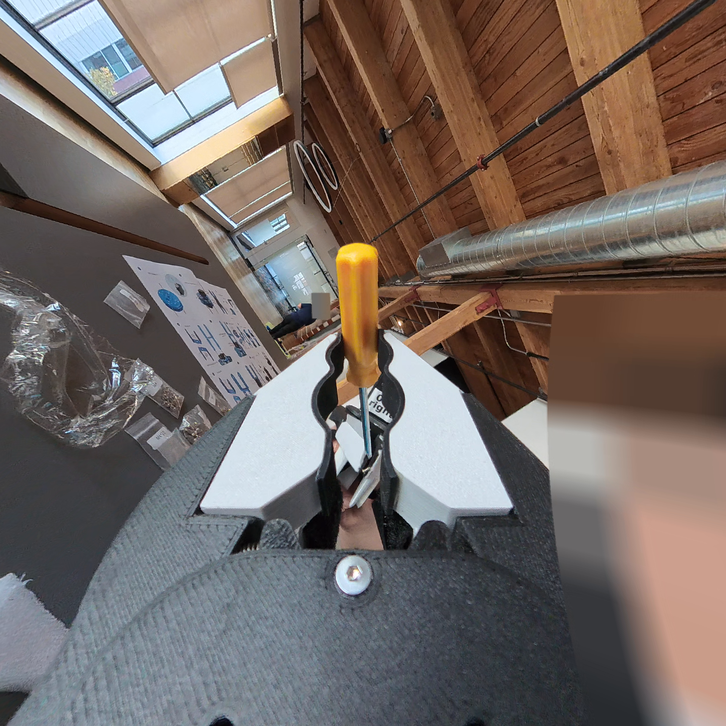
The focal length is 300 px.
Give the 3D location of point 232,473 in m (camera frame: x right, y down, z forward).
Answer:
(-0.030, 0.026, 0.071)

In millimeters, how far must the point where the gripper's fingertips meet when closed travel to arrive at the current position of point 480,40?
3453

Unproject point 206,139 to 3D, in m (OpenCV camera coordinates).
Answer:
(-2.524, -3.596, 4.905)

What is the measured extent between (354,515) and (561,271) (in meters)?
2.857

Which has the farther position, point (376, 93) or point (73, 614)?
point (376, 93)

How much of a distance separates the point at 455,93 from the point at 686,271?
223.7cm

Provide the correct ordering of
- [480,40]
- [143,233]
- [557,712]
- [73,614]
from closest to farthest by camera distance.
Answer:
[557,712] → [73,614] → [143,233] → [480,40]

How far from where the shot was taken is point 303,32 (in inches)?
167.27

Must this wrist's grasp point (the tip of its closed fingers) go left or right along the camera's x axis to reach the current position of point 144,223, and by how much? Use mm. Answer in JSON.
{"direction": "left", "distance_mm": 388}

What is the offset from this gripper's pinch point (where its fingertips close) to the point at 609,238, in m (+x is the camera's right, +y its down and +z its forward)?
(1.278, -0.631, 1.425)

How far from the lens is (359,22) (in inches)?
131.22

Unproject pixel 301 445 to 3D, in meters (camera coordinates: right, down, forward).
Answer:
(-0.016, 0.021, 0.078)

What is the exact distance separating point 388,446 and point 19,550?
194 mm

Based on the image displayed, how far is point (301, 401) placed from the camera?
93mm

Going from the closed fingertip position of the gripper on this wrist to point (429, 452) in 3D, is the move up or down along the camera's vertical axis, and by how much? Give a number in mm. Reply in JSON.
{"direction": "down", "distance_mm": 37}

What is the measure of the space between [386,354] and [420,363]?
0.015m

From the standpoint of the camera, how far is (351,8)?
3.293 meters

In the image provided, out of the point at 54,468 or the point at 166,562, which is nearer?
the point at 166,562

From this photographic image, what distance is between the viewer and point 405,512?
0.073 meters

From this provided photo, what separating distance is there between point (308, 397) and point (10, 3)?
204.75 inches

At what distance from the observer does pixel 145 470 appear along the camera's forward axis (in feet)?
0.781

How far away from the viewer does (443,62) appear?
2.503m

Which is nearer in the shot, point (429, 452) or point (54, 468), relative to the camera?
point (429, 452)

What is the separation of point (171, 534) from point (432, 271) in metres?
4.120

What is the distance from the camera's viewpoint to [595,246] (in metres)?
1.678

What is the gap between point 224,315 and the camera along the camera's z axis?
2.175 ft

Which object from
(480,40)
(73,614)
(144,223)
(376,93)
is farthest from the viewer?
(376,93)
